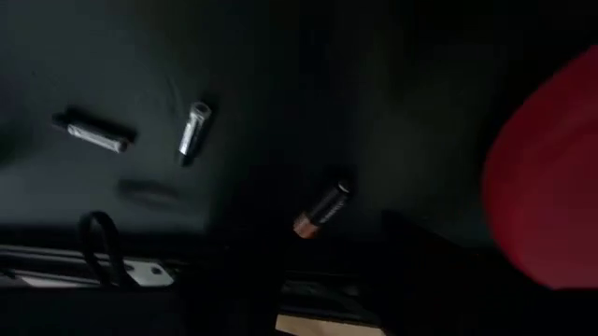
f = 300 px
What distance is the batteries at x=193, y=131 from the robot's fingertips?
Straight-line range from the fingertips to the batteries at x=193, y=131: 0.099 metres.

